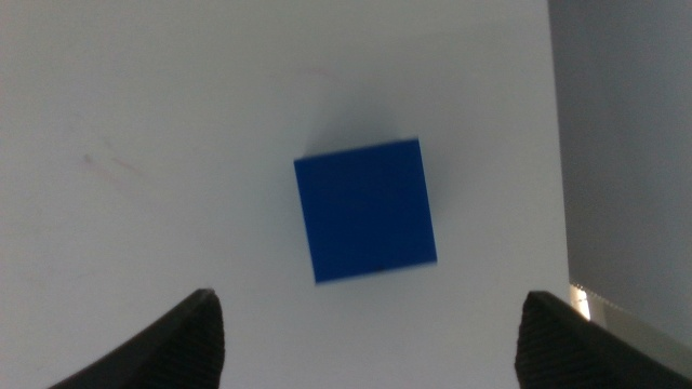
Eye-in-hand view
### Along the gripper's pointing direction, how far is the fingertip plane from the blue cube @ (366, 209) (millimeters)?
75mm

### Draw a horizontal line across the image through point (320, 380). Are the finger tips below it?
no

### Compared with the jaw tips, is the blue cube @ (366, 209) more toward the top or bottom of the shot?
top

